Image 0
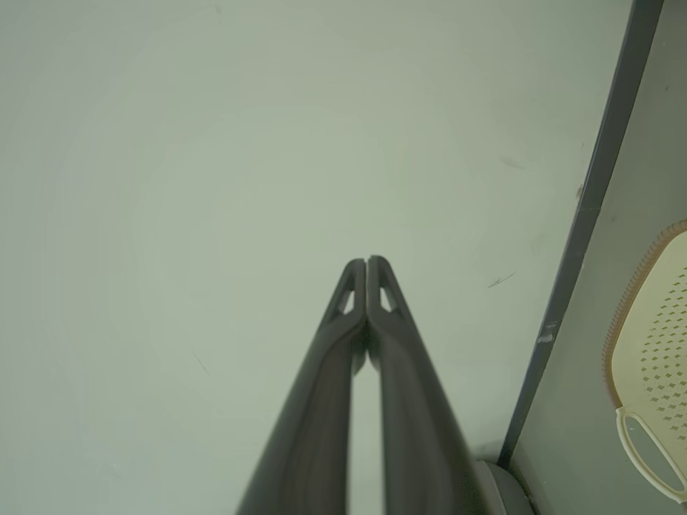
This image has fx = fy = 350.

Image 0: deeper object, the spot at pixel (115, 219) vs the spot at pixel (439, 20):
the spot at pixel (115, 219)
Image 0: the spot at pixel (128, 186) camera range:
19.8in
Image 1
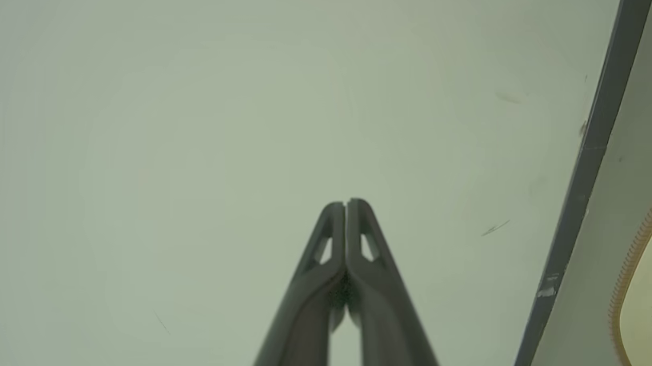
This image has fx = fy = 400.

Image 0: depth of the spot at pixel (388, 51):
17.9in
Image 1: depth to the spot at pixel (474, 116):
23.6in
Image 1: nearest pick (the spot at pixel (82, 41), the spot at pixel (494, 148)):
the spot at pixel (82, 41)
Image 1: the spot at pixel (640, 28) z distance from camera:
21.1in
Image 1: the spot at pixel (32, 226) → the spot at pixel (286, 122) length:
15.7in
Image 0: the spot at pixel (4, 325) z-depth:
23.5in
